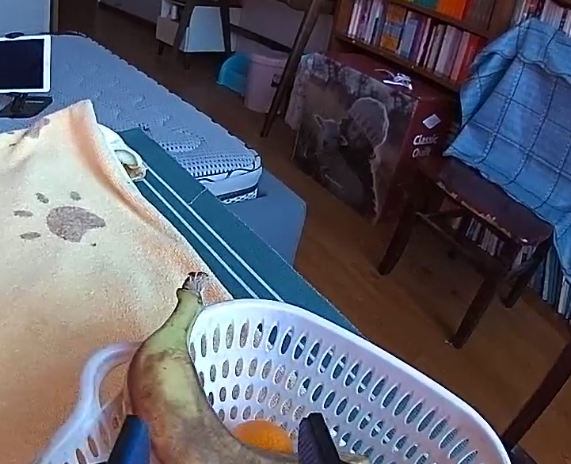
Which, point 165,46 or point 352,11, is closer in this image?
point 352,11

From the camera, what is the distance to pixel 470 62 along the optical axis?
1.797 meters

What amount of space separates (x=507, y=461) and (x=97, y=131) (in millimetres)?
382

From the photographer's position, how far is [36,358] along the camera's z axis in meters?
0.234

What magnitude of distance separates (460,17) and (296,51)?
79.6 centimetres

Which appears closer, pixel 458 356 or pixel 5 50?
pixel 5 50

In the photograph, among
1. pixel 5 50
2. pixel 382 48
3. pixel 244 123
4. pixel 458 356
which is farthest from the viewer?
pixel 244 123

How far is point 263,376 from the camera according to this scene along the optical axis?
0.230 m

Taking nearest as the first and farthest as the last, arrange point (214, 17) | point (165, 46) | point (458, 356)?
point (458, 356) < point (214, 17) < point (165, 46)

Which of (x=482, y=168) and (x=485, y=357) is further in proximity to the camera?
(x=482, y=168)

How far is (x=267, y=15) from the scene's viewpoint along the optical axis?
2892 mm

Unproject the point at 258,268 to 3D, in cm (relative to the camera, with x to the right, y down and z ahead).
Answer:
(-2.0, 2.7, 36.2)

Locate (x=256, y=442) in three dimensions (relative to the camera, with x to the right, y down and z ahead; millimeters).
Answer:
(-11, 92, 200)

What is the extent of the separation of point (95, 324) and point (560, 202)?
4.877 ft

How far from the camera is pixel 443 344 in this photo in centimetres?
140.1

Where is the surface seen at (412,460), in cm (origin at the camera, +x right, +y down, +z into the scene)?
(6.4, 10.7, 21.0)

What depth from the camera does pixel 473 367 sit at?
1.353 metres

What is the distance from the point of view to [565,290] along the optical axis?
1599 millimetres

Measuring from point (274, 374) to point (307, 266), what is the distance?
4.419 ft

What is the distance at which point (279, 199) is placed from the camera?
130.3cm

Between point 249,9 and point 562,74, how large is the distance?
2.253 meters

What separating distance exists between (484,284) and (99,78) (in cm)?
143.1

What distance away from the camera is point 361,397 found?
0.218 metres
